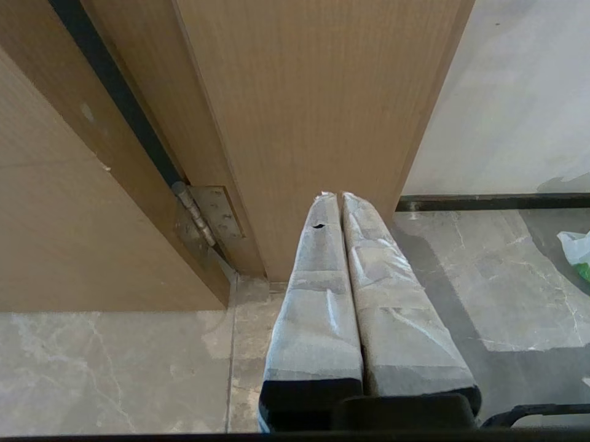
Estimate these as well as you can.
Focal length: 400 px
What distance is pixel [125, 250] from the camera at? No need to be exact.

47cm.

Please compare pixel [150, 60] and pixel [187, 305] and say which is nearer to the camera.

Pixel [150, 60].

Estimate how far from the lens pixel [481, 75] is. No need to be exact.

51cm.

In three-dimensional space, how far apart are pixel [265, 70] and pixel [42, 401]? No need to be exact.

71cm.

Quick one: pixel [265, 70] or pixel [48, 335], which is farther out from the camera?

Pixel [48, 335].

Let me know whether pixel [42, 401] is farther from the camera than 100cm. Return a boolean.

False

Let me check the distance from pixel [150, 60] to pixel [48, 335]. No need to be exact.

64cm.

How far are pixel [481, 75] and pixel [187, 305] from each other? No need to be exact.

58cm.

